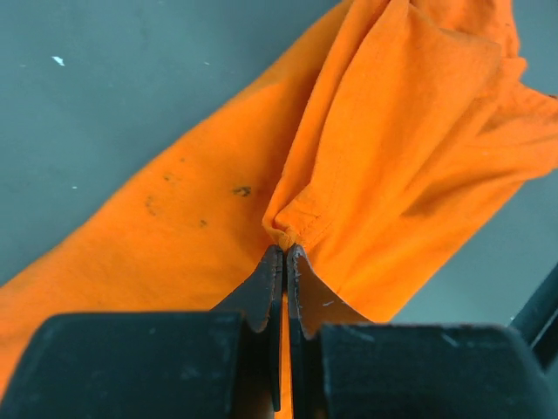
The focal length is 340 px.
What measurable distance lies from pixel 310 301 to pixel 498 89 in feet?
0.65

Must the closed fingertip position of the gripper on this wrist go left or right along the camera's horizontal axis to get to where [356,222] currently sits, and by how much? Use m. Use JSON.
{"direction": "right", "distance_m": 0.036}

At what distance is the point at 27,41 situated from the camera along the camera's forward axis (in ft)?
0.59

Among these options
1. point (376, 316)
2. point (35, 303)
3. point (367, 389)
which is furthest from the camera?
point (376, 316)

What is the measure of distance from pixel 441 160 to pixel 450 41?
0.06m

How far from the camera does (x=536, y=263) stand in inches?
9.32

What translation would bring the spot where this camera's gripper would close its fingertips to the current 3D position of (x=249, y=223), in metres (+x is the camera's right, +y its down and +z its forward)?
(-0.018, -0.012, 0.026)

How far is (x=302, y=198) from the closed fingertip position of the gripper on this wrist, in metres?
0.03

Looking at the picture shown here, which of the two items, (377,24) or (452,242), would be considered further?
(452,242)

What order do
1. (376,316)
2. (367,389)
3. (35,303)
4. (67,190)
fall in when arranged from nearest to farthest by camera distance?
1. (367,389)
2. (35,303)
3. (67,190)
4. (376,316)

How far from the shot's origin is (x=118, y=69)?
0.617 ft

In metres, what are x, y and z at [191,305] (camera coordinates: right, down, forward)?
(-0.046, 0.048, 0.169)

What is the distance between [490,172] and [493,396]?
21.9 cm

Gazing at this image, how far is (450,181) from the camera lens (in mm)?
208

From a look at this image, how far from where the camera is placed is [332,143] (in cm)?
16.3

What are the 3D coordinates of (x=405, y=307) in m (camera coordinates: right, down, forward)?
(0.076, 0.061, 0.211)

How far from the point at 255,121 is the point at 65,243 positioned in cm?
10.8

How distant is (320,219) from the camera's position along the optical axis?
160mm

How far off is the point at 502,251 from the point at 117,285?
24.0cm

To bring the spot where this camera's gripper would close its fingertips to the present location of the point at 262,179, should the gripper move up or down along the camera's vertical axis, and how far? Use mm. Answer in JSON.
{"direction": "up", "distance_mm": 35}

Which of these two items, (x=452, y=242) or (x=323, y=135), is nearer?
(x=323, y=135)

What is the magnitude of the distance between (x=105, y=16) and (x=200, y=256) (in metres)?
0.15

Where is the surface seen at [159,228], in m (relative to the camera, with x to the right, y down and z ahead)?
(-0.059, 0.009, 0.162)

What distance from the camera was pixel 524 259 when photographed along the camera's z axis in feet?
0.77

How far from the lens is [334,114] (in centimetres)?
16.3

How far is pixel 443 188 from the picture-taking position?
20.8cm
